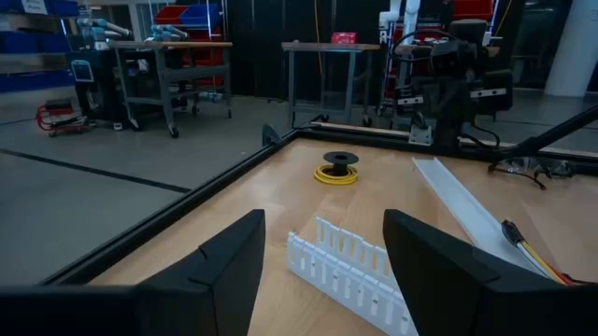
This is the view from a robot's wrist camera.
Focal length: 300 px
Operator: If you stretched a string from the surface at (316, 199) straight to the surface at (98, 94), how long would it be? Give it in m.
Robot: 3.90 m
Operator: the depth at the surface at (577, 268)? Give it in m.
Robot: 0.35 m
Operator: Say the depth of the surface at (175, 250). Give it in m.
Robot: 0.37 m
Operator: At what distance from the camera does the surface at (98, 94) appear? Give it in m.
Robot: 3.46 m
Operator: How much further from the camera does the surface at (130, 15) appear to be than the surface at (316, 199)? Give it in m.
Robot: 3.89 m
